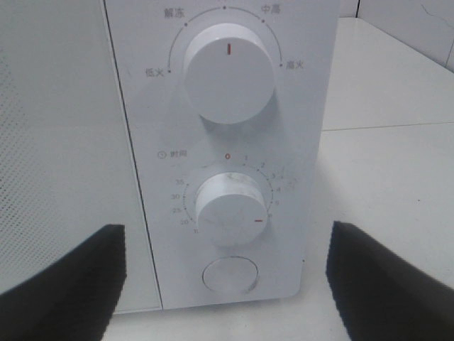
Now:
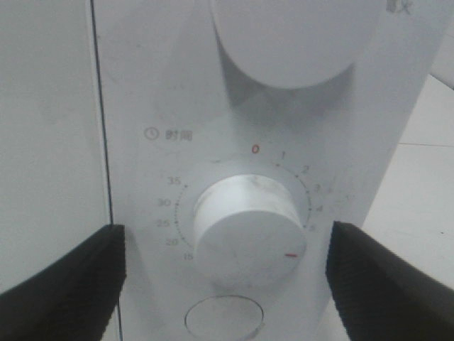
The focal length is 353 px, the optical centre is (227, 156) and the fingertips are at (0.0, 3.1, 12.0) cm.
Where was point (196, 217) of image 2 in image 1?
[196, 203]
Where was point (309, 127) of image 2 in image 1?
[258, 139]
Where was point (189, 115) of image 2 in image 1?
[182, 141]
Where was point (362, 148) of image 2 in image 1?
[296, 147]
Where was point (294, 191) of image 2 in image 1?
[258, 180]
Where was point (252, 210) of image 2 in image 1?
[226, 194]
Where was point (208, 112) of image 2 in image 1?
[194, 138]
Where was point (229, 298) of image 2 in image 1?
[230, 258]
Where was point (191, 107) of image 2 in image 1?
[183, 136]
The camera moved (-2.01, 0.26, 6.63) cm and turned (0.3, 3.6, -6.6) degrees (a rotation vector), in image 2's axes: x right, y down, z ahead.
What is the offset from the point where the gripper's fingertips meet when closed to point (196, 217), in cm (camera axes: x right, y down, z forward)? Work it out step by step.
In image 1: (196, 203)
Lens distortion: small
Corrected for the turn = (196, 203) rotated by (-0.3, -3.6, 6.6) degrees = (168, 200)
Shift in x = 168 - 196 = -28 px
Pixels from centre = 168 - 227 = -59 px
Depth = (focal length * move right - pixels from centre * move ahead) / shift = (353 * (-2.01) - (-59) * 6.63) / (-28) = (-709.53 - (-391.17)) / (-28) = -318.36 / (-28) = 11.4 cm
Right of the camera = (x - centre x) * depth / focal length = (196 - 227) * 11.4 / 353 = -1.0 cm
Down from the camera = (y - centre y) * depth / focal length = (217 - 156) * 11.4 / 353 = 2.0 cm
Offset = (right, down, depth) - fingertips = (-1.0, 2.0, 11.4) - (0.0, 3.1, 12.0) = (-1.0, -1.1, -0.6) cm
Between the fingers? maybe
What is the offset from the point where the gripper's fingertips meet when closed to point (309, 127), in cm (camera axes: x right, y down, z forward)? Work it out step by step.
In image 1: (258, 139)
Lens distortion: small
Corrected for the turn = (258, 139) rotated by (-0.3, -3.6, 6.6) degrees = (237, 143)
Shift in x = 237 - 309 = -72 px
Pixels from centre = 237 - 227 = 10 px
Depth = (focal length * move right - pixels from centre * move ahead) / shift = (353 * (-2.01) - 10 * 6.63) / (-72) = (-709.53 - 66.3) / (-72) = -775.83 / (-72) = 10.8 cm
Right of the camera = (x - centre x) * depth / focal length = (309 - 227) * 10.8 / 353 = 2.5 cm
Down from the camera = (y - centre y) * depth / focal length = (127 - 156) * 10.8 / 353 = -0.9 cm
Offset = (right, down, depth) - fingertips = (2.5, -0.9, 10.8) - (0.0, 3.1, 12.0) = (2.5, -4.0, -1.2) cm
Between the fingers? no
